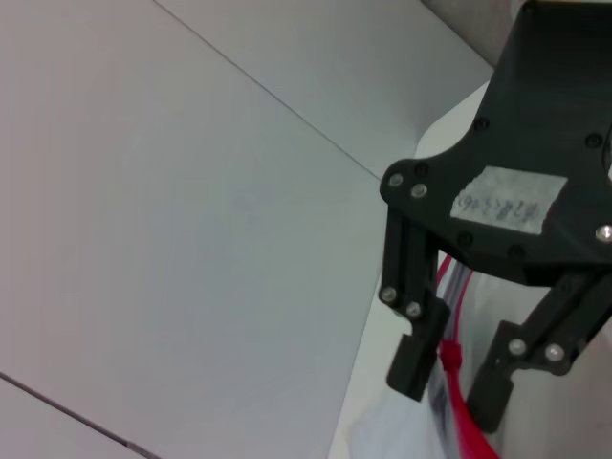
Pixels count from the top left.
Would the point at <368, 302> be farther from the viewpoint than the point at <58, 159>? Return a boolean.
=> True
Would the point at <185, 24> be farther from the viewpoint than the point at <406, 118>? Return a boolean.
=> False
Would the point at <277, 37> be farther from the viewpoint than the point at <101, 287>? Return a boolean.
=> True
Please estimate how far the point at <406, 118> lies from the point at <277, 37>.
=> 228 millimetres
